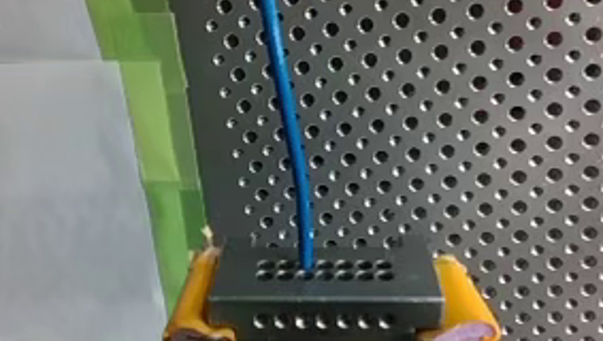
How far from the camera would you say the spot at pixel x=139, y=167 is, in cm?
That's 42.8 cm.
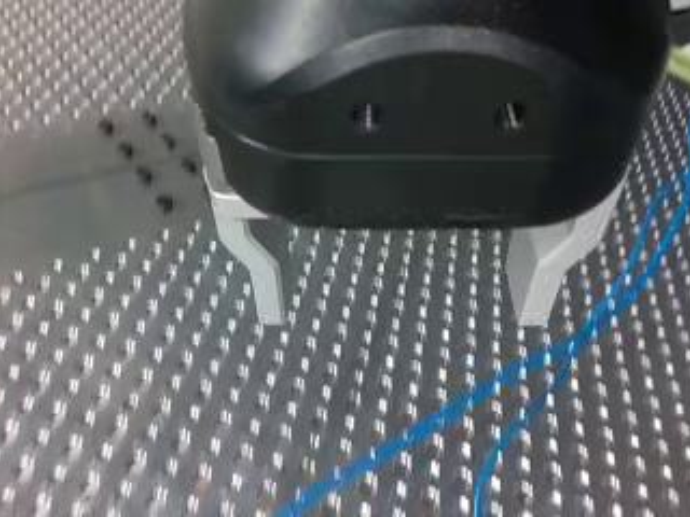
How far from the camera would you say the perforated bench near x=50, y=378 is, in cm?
That's 30.4 cm.
